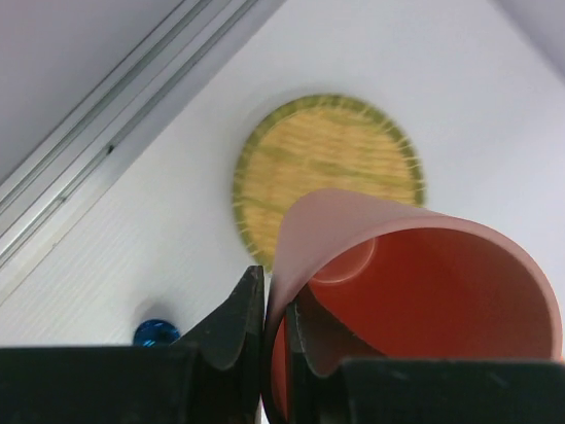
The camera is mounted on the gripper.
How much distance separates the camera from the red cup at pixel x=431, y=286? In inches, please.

6.6 inches

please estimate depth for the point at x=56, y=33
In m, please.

0.257 meters

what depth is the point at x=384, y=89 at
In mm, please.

394 millimeters

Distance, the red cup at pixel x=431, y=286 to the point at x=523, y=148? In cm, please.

33.8 centimeters

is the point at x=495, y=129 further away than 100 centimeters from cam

nope

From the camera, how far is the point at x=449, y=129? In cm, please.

40.9 centimeters

